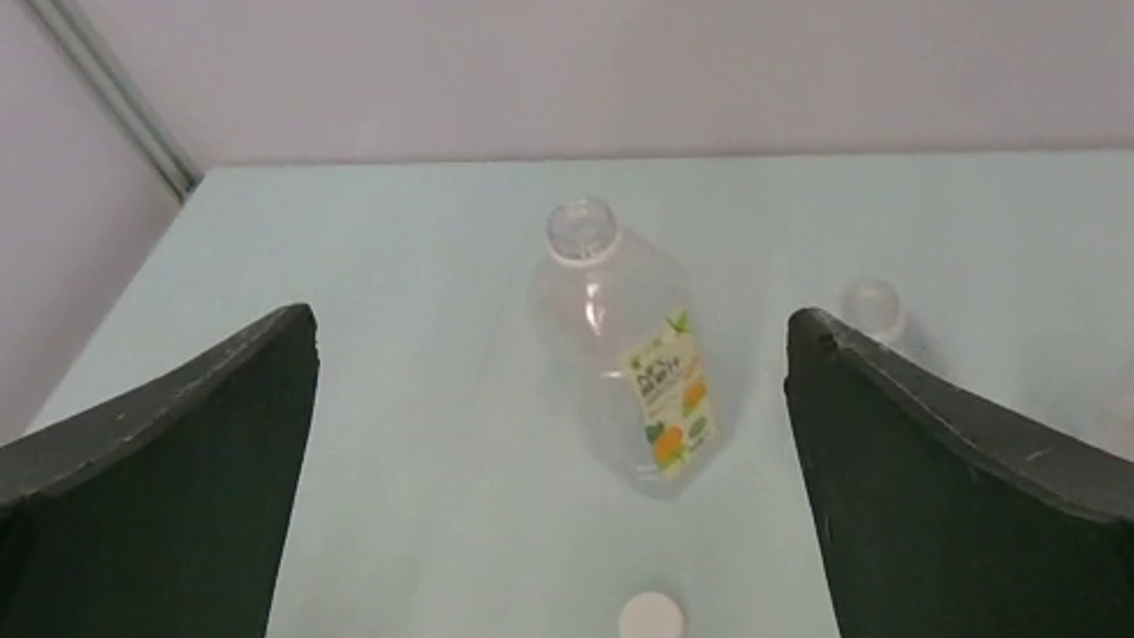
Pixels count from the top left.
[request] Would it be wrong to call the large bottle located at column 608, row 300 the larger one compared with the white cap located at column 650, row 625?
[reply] no
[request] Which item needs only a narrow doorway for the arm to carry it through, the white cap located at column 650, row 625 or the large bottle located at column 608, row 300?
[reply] the white cap
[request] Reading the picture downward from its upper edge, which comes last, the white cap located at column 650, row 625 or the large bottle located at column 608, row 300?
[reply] the white cap
